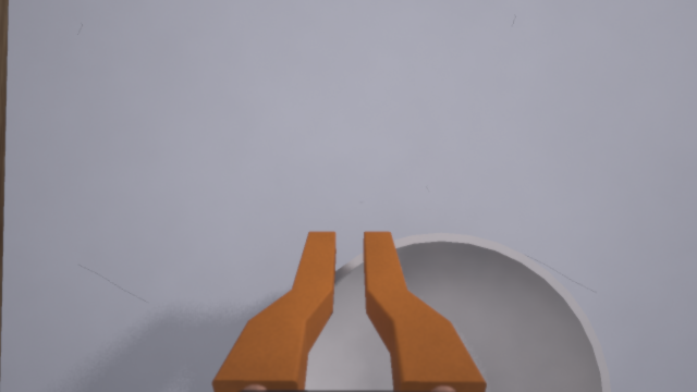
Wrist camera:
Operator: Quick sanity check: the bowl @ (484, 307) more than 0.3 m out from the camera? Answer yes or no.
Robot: No.
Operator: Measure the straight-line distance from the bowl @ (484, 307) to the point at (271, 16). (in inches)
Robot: 6 in.
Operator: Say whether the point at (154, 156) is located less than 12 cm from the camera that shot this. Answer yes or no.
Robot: No.
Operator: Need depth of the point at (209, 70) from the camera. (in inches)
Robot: 6 in.
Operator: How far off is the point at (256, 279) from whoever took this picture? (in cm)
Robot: 16 cm.
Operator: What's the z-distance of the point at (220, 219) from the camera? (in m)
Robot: 0.16 m.
